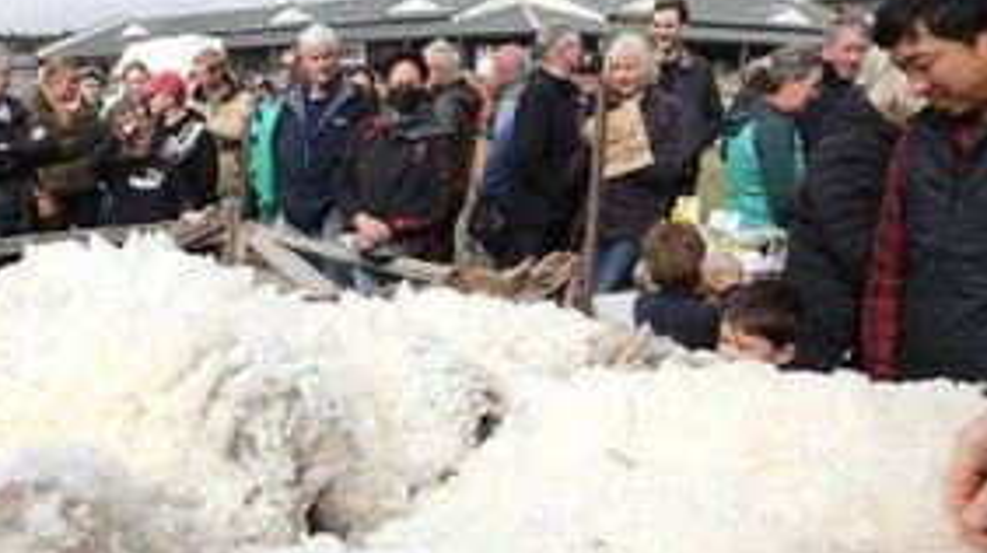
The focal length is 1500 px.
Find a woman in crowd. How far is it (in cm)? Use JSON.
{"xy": [845, 208], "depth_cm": 331.4}
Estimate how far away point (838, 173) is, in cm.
334.5
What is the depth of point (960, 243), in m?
2.857
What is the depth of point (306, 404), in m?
1.920
